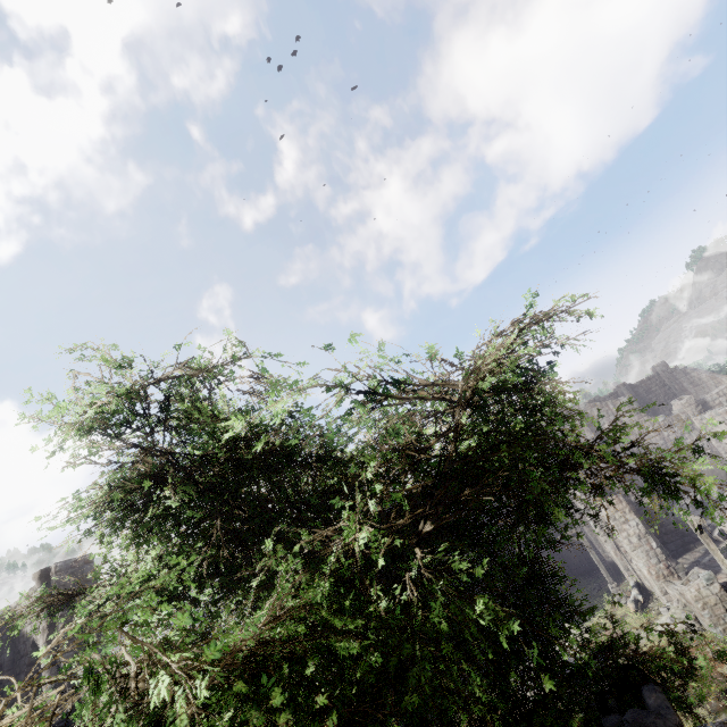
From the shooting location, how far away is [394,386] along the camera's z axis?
3.17 meters

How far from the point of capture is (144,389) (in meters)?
3.91

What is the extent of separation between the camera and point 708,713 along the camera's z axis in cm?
1200

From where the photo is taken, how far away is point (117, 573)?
5645 mm

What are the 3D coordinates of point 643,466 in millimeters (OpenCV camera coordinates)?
(3232, 1186, 4195)

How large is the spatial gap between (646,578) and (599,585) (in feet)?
25.0

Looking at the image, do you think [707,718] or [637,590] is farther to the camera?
[637,590]

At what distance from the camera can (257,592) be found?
468 cm

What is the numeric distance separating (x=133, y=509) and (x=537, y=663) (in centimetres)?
642

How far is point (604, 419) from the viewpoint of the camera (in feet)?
118

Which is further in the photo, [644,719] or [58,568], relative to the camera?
[58,568]

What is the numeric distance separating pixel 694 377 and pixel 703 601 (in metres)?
32.2

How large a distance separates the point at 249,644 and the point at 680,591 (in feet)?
72.4

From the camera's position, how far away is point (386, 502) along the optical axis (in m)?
3.32

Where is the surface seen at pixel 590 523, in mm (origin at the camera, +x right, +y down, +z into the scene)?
(16560, 11663, 26562)

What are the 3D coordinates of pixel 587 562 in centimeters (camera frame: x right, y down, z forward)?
(2056, 1827, 3331)

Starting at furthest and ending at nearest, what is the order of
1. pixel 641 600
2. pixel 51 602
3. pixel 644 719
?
pixel 641 600, pixel 51 602, pixel 644 719

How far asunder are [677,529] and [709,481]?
2909 centimetres

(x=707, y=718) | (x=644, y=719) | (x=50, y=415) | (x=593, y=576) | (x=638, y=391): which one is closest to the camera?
(x=50, y=415)

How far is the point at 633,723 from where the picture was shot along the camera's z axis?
12.6 ft

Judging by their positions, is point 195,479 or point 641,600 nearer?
point 195,479

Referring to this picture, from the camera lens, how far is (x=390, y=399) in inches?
121

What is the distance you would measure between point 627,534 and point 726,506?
11332 millimetres
